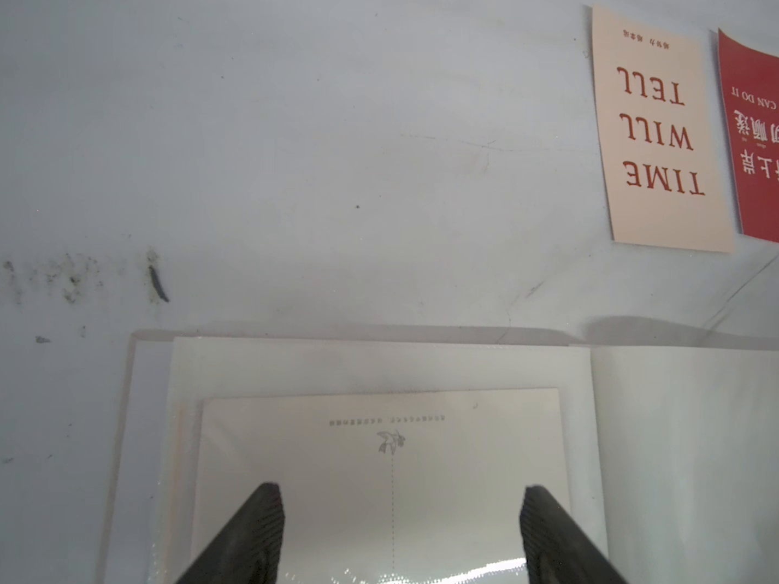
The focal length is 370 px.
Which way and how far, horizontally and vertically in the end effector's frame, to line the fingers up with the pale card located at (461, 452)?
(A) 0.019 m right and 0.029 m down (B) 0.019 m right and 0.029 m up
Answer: (A) 0.019 m right and 0.029 m down
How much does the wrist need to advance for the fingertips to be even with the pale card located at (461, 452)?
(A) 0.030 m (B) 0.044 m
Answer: (B) 0.044 m
